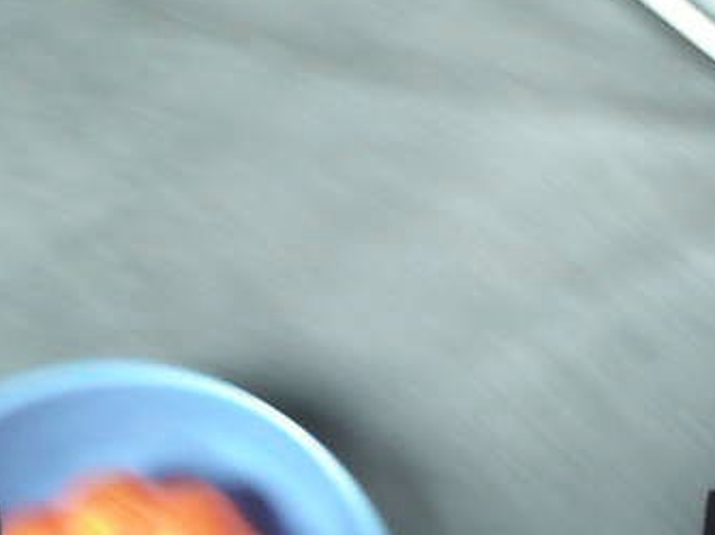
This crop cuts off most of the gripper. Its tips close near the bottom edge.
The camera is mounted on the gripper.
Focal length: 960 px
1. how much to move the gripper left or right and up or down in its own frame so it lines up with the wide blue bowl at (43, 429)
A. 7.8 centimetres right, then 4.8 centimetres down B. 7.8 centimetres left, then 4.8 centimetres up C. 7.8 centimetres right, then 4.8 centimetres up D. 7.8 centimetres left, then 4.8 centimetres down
D
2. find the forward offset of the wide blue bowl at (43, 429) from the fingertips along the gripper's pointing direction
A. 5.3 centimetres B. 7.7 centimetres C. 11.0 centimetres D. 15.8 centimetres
C
